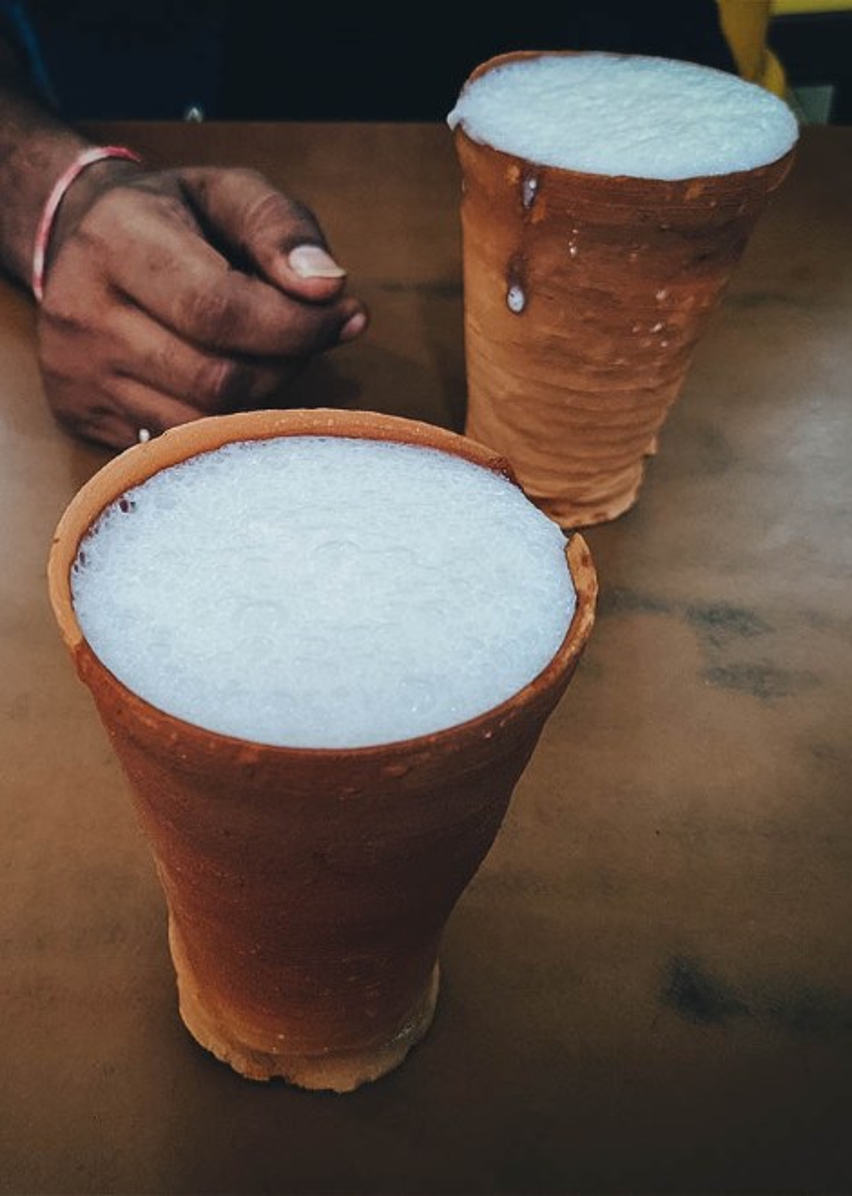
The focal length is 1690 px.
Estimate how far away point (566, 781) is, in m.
0.424
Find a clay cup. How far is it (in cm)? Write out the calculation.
Position in the image: (310, 823)
Edges: (261, 415), (343, 1089)
Span in the image = sqrt((343 - 261)^2 + (1089 - 415)^2) = 679 px
Physical span: about 12.8 cm
Distance = focal length * physical span / span in the image = 1690 * 12.8 / 679 = 31.9 cm
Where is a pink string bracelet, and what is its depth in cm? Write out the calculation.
Position in the image: (60, 196)
Edges: (33, 292), (100, 145)
Span in the image = sqrt((100 - 33)^2 + (292 - 145)^2) = 162 px
Physical span: about 5.3 cm
Distance = focal length * physical span / span in the image = 1690 * 5.3 / 162 = 55.3 cm
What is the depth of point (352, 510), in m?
0.339
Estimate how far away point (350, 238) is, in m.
0.634
